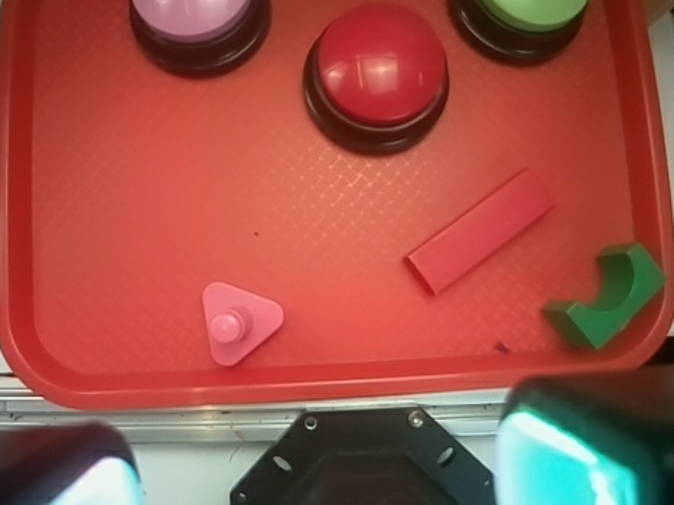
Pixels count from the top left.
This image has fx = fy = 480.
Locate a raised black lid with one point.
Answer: I can't find the raised black lid in this picture.
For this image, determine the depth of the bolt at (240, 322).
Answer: 26.4 cm
